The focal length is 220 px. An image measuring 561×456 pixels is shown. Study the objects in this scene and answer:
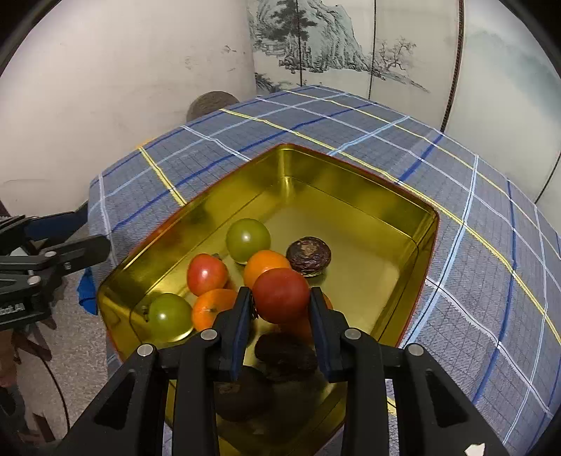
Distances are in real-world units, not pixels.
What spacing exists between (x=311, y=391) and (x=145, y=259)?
0.521 ft

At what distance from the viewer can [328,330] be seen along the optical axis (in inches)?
3.13

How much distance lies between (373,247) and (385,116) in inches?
15.57

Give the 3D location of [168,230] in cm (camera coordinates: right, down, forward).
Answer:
(-8.8, -0.6, 15.7)

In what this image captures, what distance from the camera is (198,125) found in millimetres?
400

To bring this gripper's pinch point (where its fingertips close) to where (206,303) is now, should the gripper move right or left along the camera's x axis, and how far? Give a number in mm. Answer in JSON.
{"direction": "left", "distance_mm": 48}

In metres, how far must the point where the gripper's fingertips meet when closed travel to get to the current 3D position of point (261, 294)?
0.028

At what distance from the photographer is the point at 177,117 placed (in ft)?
4.175

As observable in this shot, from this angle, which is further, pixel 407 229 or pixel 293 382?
pixel 407 229

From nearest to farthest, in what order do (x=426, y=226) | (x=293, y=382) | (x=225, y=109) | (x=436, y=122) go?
1. (x=293, y=382)
2. (x=426, y=226)
3. (x=225, y=109)
4. (x=436, y=122)

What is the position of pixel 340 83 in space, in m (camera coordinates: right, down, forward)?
(0.355, -0.874, 0.954)

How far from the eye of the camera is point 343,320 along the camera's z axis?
8.5cm

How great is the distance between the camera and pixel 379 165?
0.884ft

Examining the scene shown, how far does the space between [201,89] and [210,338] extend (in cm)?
171.9

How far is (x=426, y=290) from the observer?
0.154 meters

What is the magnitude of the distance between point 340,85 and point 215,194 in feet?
3.973

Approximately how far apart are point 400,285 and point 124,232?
1.000 feet

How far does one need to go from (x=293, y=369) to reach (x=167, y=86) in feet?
5.491

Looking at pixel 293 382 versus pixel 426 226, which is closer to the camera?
pixel 293 382

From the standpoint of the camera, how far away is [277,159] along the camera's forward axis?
0.222 meters

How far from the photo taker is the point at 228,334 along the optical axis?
0.253ft

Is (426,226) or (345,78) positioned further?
(345,78)

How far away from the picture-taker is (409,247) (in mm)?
181

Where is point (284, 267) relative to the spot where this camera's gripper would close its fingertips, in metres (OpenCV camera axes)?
(0.003, -0.016, 0.018)

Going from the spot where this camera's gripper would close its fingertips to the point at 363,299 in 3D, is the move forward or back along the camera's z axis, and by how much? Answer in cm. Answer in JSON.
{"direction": "forward", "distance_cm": 2.8}

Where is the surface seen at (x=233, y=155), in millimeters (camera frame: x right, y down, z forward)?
(-67, -123, 300)

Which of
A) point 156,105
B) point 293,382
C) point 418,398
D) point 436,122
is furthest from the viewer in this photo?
point 156,105
